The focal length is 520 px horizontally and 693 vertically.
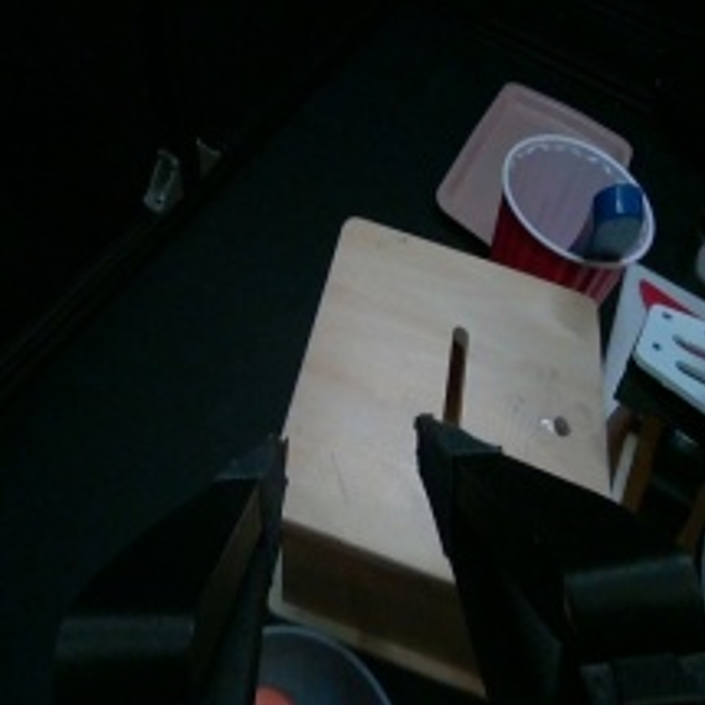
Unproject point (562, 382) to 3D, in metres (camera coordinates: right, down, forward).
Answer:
(0.097, 0.010, 0.239)

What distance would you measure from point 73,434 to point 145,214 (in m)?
0.130

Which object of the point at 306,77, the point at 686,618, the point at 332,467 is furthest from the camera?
the point at 306,77

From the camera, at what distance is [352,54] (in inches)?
20.96

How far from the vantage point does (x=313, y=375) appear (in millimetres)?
226

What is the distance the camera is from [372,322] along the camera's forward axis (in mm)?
244

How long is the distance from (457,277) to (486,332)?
0.029 m

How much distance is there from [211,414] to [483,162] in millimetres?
303

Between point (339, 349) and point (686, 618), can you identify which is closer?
point (686, 618)

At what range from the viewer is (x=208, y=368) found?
1.100 feet

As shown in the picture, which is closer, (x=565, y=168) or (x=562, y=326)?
(x=562, y=326)

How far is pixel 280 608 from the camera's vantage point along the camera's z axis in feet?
0.843

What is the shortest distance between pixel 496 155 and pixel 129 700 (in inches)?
18.75

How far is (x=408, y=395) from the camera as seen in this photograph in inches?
8.93

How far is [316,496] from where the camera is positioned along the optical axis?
20.0 centimetres

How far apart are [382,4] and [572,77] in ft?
0.707

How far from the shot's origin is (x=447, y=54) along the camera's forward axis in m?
0.554

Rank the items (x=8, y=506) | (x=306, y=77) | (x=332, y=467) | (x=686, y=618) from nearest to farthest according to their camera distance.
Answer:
(x=686, y=618) → (x=332, y=467) → (x=8, y=506) → (x=306, y=77)

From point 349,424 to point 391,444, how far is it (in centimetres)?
1.9

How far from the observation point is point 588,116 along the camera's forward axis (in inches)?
20.93

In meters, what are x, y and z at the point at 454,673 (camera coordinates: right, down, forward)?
(0.049, 0.117, 0.247)

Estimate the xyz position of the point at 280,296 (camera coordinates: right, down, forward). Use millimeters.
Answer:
(-52, -30, 371)

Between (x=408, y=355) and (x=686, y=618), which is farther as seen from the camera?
(x=408, y=355)
